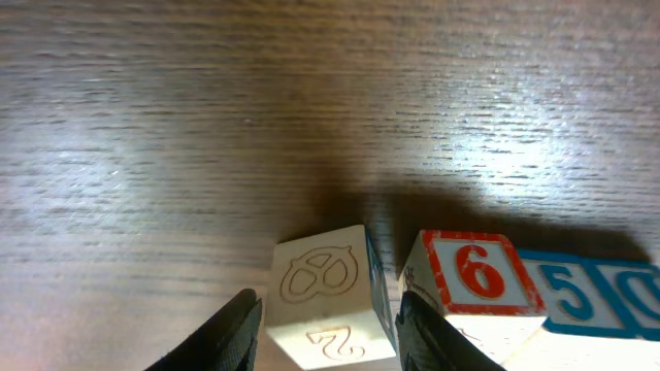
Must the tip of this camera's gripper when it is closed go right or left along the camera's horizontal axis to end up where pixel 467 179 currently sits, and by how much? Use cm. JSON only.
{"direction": "right", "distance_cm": 4.0}

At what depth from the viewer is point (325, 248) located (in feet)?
0.328

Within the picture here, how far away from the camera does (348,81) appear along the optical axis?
7.6 cm

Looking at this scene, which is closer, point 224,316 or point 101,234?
point 224,316

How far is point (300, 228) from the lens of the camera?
107mm

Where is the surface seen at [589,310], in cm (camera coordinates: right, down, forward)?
(7.8, 3.8, 9.8)

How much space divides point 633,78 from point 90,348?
0.750 feet

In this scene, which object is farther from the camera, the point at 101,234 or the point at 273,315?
the point at 101,234

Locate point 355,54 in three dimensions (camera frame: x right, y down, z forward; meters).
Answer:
(0.006, -0.028, 0.072)

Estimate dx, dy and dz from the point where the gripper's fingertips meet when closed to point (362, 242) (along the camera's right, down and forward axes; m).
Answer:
(0.010, -0.018, 0.003)

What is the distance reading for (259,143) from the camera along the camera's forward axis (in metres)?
0.086

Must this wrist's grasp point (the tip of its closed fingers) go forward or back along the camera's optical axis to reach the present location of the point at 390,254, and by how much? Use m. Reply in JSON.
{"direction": "forward", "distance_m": 0.021}

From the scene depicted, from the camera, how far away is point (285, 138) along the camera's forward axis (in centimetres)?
8.5

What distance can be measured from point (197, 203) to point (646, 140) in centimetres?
12.4

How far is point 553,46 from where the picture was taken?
2.79 inches

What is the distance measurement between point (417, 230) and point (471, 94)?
47 millimetres

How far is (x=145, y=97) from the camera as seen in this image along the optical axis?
78 mm

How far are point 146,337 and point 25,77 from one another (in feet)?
0.411

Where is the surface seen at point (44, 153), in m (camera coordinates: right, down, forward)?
(-0.074, -0.008, 0.087)

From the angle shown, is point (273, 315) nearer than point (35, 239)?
Yes

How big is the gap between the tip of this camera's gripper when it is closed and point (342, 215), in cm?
2.7

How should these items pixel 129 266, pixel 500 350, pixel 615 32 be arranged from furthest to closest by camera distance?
pixel 129 266, pixel 500 350, pixel 615 32

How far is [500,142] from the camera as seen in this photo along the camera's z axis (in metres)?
0.086

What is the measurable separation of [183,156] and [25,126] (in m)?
0.038

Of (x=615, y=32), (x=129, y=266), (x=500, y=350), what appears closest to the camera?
(x=615, y=32)

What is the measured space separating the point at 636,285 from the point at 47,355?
25.1 centimetres

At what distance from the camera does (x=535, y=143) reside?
0.284ft
